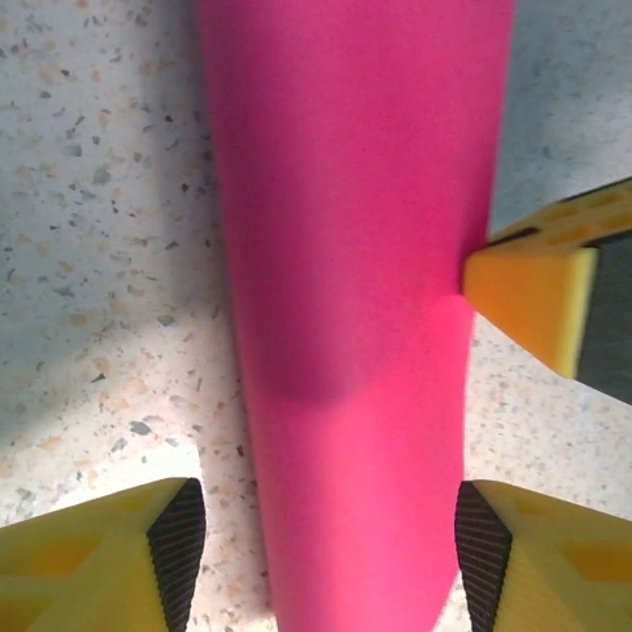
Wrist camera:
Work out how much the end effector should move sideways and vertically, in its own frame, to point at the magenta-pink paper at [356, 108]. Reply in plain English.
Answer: The gripper should go 5 mm right and 62 mm up.
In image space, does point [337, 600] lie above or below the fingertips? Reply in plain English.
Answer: Point [337, 600] appears below the fingertips in the image.
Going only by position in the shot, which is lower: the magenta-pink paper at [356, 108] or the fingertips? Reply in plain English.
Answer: The fingertips are lower in the shot.
